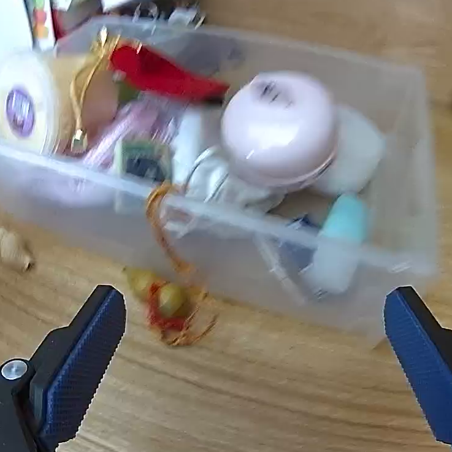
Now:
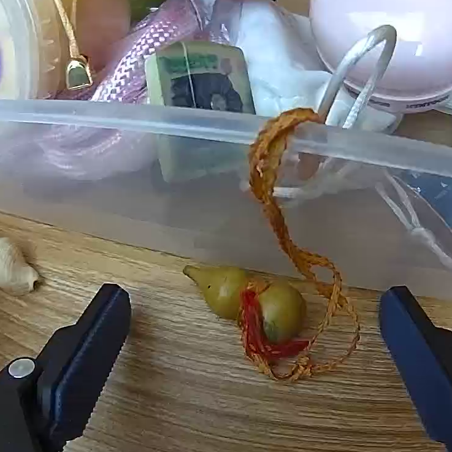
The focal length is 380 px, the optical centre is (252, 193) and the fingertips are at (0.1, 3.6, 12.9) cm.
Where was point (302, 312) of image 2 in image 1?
[185, 303]
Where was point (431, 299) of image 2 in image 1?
[282, 316]
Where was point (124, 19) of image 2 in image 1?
[114, 104]
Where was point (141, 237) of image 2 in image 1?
[102, 245]
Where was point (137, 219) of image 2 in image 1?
[100, 233]
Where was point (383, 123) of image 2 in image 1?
[259, 196]
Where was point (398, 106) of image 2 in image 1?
[271, 185]
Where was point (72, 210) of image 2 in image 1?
[61, 222]
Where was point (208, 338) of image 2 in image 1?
[131, 313]
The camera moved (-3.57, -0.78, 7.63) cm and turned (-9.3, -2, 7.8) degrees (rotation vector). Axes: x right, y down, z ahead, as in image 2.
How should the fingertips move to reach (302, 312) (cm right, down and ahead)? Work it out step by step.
Same point in image 1: (185, 303)
Lens distortion: small
Corrected for the turn = (185, 303) rotated by (9.3, 2, -7.8) degrees = (211, 245)
Parallax in x = 211 − 302 = -91 px
Pixels from centre = 211 − 252 = -41 px
Depth = (focal length × move right − pixels from centre × move ahead) ÷ parallax = (380 × (-3.57) − (-41) × 7.63) ÷ (-91) = (-1356.6 − (-312.83)) ÷ (-91) = -1043.77 ÷ (-91) = 11.5 cm
Right of the camera ≈ 1.6 cm
Down from the camera ≈ 3.8 cm
Offset = (right, down, depth) − fingertips = (1.6, 3.8, 11.5) − (0.1, 3.6, 12.9) = (1.5, 0.2, -1.4) cm
Between the fingers? yes
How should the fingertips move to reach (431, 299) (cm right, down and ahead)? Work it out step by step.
Same point in image 1: (282, 316)
Lens distortion: too large to triangulate
Depth ≈ 11.9 cm
Right of the camera ≈ 6.3 cm
Down from the camera ≈ 3.7 cm
Offset = (right, down, depth) − fingertips = (6.3, 3.7, 11.9) − (0.1, 3.6, 12.9) = (6.2, 0.1, -1.0) cm
Between the fingers? no
